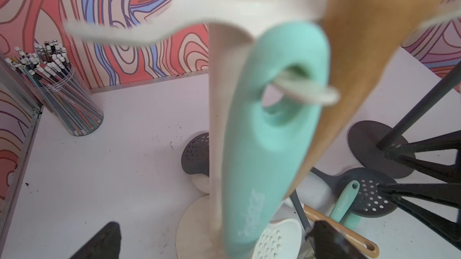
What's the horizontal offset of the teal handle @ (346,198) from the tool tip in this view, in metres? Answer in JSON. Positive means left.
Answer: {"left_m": -0.235}
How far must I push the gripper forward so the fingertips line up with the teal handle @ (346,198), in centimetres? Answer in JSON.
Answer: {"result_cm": 21.5}
